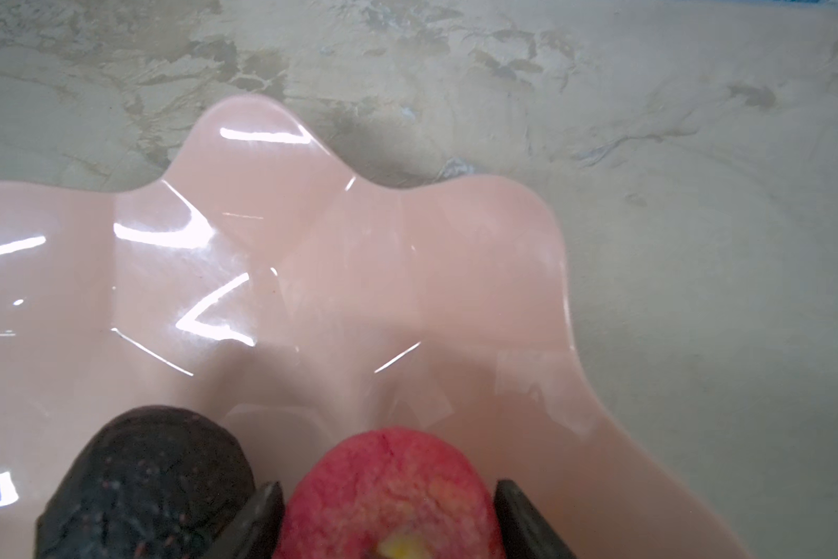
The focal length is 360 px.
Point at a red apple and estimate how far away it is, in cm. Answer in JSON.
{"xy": [387, 533], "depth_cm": 7.2}
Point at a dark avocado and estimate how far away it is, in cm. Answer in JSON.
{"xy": [140, 512], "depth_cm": 8.8}
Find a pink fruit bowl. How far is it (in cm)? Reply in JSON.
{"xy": [272, 237], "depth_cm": 13.9}
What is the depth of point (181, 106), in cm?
21.5
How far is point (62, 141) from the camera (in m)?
0.212
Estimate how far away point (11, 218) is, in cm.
11.7
